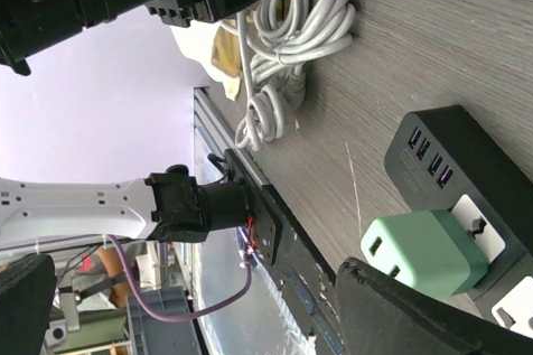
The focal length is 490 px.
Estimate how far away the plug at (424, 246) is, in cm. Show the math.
Actual span: about 5.6 cm
Edge pixels: (375, 219), (480, 278)
Span in pixels = sqrt((480 - 375)^2 + (278 - 219)^2) = 120 px
Depth = focal length * actual span / span in pixels = 490 * 5.6 / 120 = 22.9 cm
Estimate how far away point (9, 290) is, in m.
0.11
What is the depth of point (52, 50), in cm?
78.6
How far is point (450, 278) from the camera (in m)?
0.23
